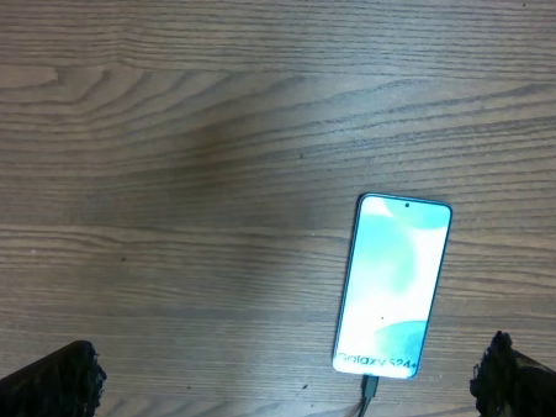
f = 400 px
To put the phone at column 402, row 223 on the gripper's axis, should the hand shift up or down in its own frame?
Down.
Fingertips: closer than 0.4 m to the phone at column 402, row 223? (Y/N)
Y.
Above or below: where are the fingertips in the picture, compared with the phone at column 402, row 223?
Below.
